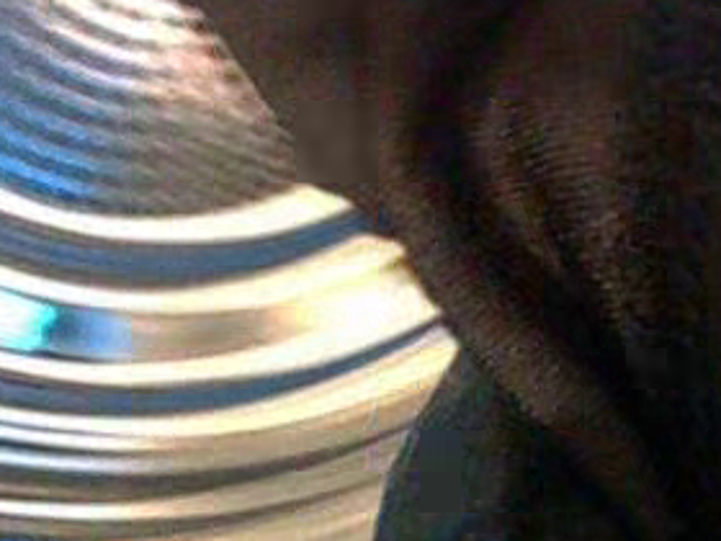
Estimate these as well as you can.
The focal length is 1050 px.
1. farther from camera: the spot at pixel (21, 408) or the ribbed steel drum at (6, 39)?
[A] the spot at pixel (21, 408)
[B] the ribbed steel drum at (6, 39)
A
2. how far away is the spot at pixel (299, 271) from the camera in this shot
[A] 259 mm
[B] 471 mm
B
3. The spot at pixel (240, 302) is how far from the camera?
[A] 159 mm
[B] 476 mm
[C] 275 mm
B
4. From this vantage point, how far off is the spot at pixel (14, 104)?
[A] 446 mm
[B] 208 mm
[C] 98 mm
A
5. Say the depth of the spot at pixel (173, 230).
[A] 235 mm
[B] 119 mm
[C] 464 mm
C
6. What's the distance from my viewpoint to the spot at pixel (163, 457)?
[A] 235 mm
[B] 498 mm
B
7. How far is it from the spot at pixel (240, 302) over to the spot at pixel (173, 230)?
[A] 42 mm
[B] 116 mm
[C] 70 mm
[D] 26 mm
A
